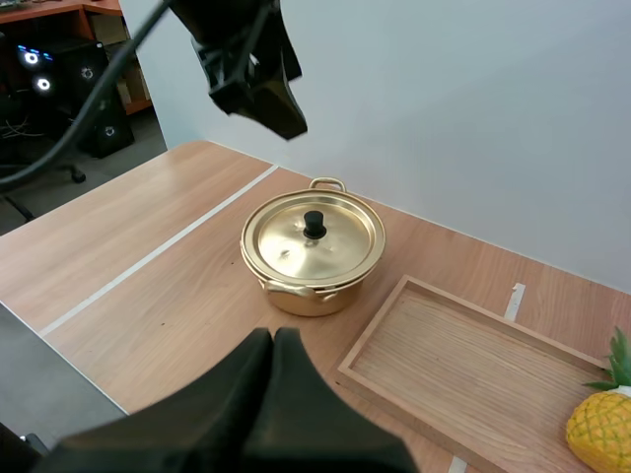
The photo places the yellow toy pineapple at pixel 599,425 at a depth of 0.31 meters.
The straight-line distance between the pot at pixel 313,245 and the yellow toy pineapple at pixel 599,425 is 0.30 meters.
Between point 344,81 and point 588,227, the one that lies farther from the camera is point 344,81.
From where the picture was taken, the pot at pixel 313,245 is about 0.44 meters away.
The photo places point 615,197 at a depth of 0.43 meters.
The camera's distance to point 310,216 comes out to 0.44 meters.
